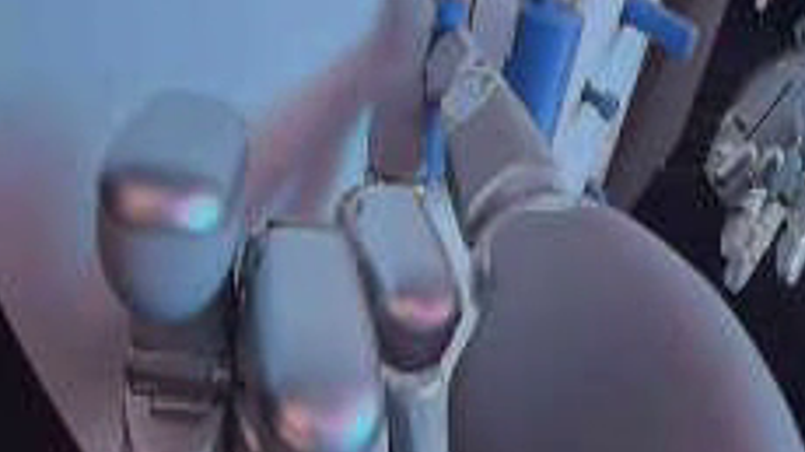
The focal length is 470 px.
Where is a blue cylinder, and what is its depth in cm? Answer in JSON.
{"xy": [547, 29], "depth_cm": 15.4}
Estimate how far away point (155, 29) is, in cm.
8.2
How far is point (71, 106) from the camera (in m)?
0.073
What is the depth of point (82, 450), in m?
0.105
